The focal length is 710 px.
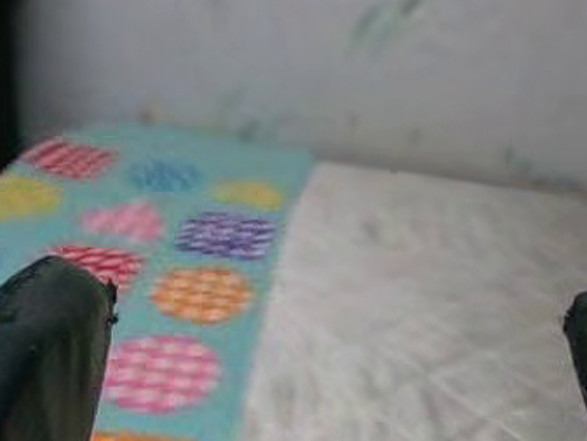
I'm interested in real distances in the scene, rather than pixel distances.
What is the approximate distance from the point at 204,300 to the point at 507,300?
392mm

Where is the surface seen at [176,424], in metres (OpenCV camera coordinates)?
(-0.108, 0.189, 0.645)

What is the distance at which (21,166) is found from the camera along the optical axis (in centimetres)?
109.4

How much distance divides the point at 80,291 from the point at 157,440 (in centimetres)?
57.4

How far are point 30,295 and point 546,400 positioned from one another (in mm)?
740

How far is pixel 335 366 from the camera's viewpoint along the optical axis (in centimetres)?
75.2

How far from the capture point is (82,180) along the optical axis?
1.082 meters

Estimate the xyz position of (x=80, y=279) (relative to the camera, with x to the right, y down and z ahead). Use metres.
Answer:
(-0.028, 0.008, 0.092)

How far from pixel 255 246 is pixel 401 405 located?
1.138 feet

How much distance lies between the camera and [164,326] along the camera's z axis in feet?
2.565

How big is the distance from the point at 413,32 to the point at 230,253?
55.8 cm

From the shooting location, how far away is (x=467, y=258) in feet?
3.328

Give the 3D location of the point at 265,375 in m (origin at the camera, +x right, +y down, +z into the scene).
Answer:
(-0.028, 0.161, 0.724)

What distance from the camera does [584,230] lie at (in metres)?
1.151

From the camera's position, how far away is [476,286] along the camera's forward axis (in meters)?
0.942

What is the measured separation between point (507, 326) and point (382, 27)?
2.017 feet

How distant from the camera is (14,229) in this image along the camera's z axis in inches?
36.47

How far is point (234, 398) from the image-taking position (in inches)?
27.04
